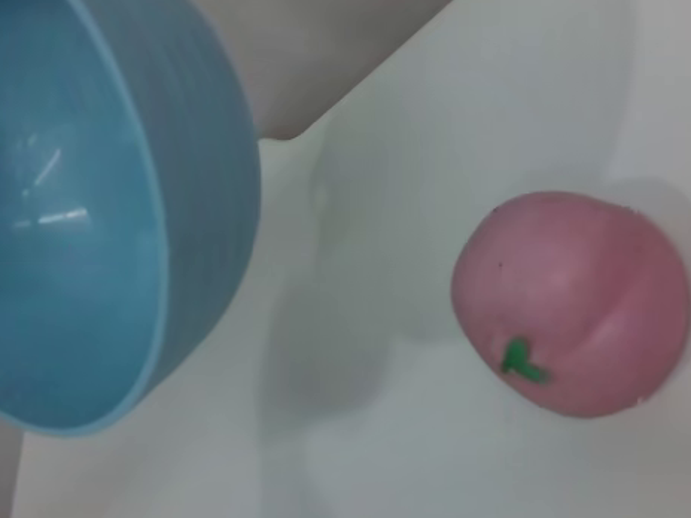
**Which is closer to the camera if you compare the surface at (358, 396) and the surface at (507, 283)?**
The surface at (507, 283)

**What is the Euclidean distance between the surface at (289, 514) and the surface at (240, 356)?**
4.1 inches

**Can you tell how far the surface at (240, 356) is from the camera?**
18.2 inches

**What's farther from the viewpoint: the surface at (606, 325) or the surface at (384, 401)?**
The surface at (384, 401)

**What's the distance to the surface at (450, 329) from the camera position?**
12.8 inches

